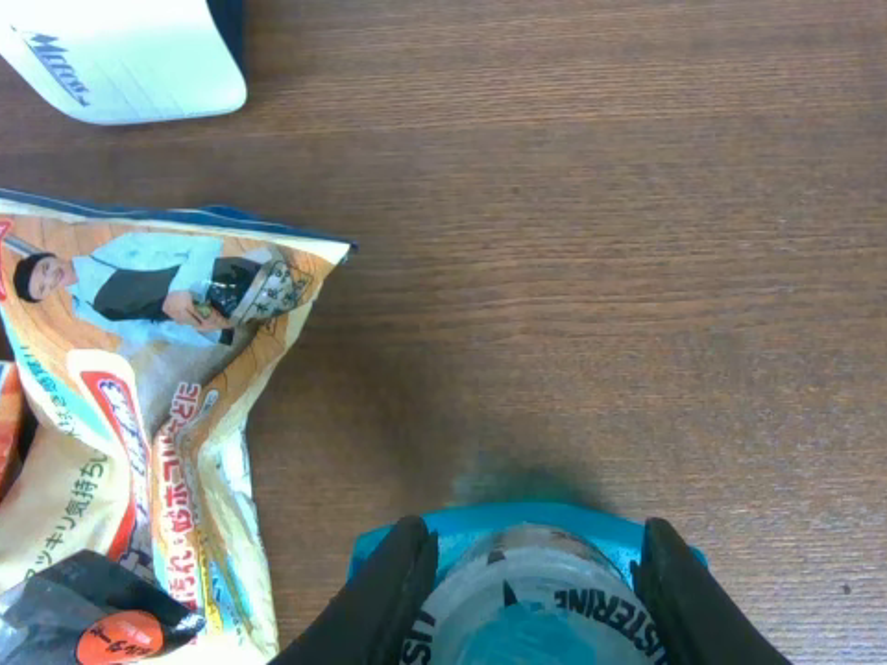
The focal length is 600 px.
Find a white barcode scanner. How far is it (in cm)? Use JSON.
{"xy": [128, 61], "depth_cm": 25.1}
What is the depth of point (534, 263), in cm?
26.5
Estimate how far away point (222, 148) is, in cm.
28.2
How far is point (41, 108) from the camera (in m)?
0.29
